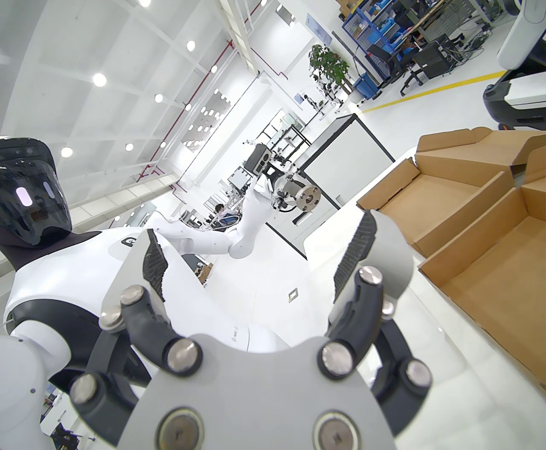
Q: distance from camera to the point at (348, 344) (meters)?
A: Estimated at 0.06 m.
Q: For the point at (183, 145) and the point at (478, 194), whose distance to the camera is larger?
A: I think the point at (183, 145).
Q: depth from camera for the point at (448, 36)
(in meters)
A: I'd estimate 2.71 m.
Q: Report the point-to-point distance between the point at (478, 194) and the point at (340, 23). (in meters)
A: I get 5.22 m.
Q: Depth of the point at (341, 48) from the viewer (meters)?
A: Maybe 3.98 m.
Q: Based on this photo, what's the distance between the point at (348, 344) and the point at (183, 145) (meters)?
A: About 6.64 m.
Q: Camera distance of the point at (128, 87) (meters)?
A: Somewhere near 3.77 m.
